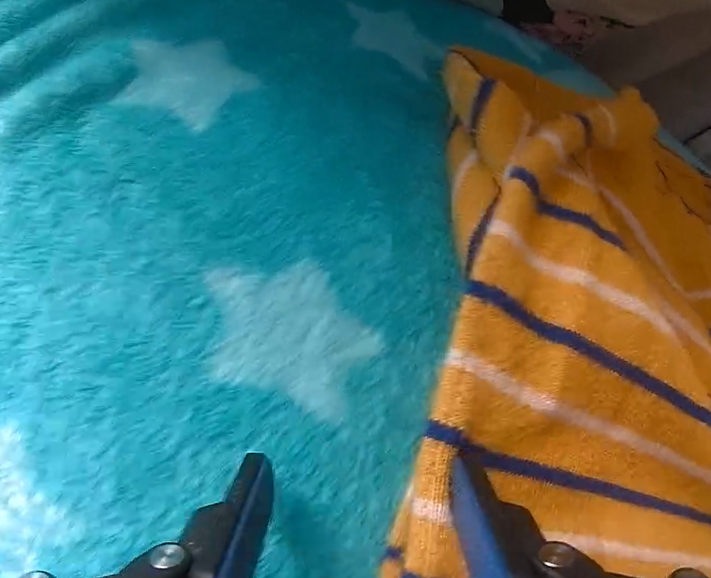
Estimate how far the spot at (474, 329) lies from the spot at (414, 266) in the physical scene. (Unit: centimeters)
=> 4.7 cm or so.
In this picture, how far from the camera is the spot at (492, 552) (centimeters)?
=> The camera is 7.5 cm from the spot at (492, 552).
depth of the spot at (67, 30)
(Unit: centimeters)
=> 15.8 cm.
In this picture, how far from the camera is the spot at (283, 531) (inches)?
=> 4.9 in or so.
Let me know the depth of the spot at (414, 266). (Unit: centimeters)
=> Depth: 17.3 cm.
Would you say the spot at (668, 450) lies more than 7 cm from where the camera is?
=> yes
